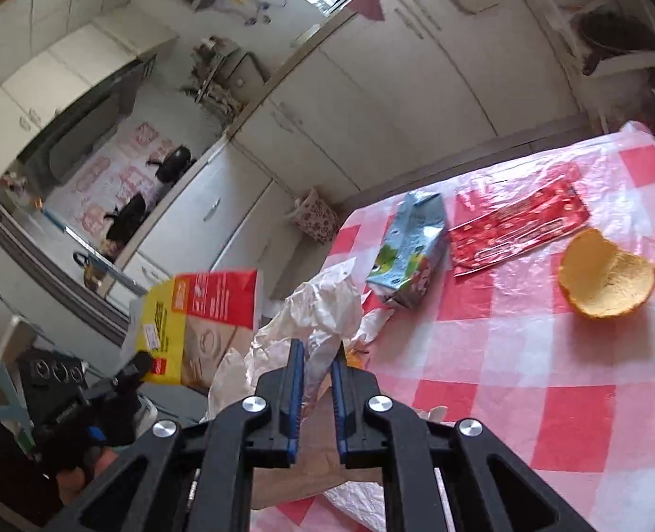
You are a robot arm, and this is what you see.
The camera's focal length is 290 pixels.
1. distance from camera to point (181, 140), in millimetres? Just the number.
1725
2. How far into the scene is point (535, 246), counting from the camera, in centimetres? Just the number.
20.2
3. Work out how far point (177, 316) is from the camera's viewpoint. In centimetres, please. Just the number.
21.1
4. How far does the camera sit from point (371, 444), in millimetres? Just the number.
63
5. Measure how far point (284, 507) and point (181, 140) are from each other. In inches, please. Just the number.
84.4
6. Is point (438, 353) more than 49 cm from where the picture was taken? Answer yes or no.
no
